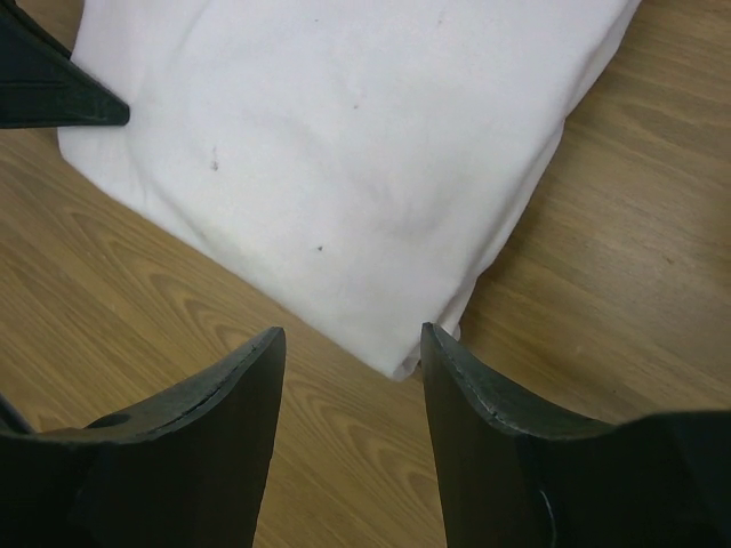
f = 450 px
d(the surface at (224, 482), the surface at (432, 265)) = 13.8 cm
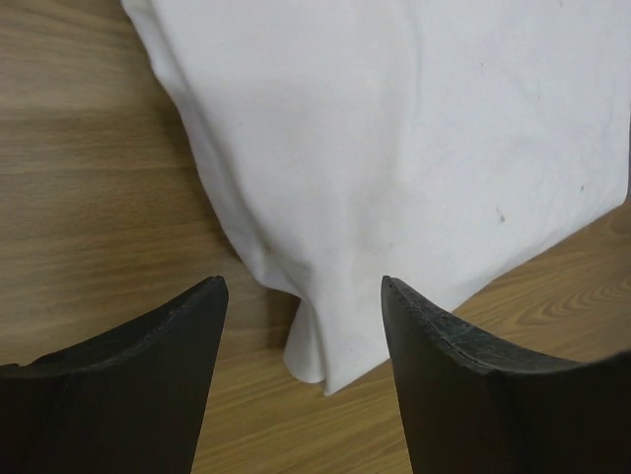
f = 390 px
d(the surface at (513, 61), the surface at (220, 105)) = 16.9 cm
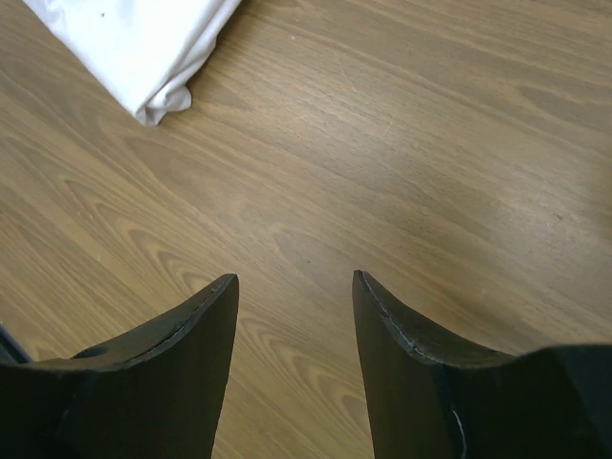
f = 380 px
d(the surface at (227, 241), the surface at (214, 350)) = 17.2 cm
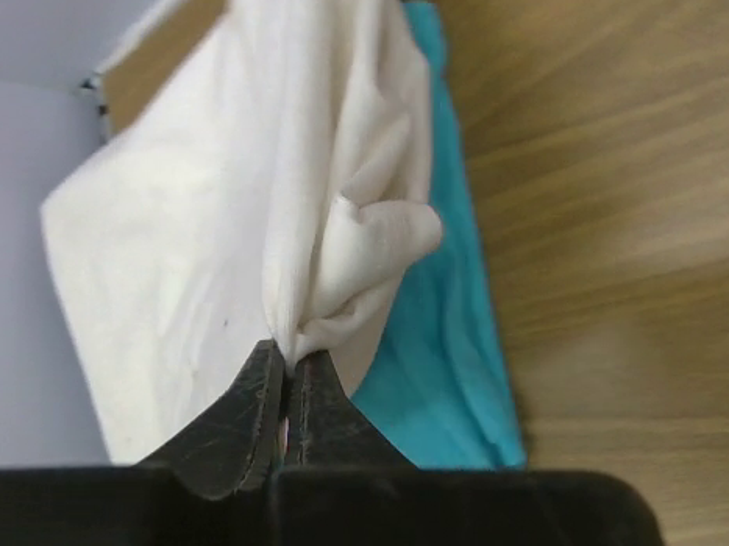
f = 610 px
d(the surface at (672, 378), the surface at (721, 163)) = 6.9 cm
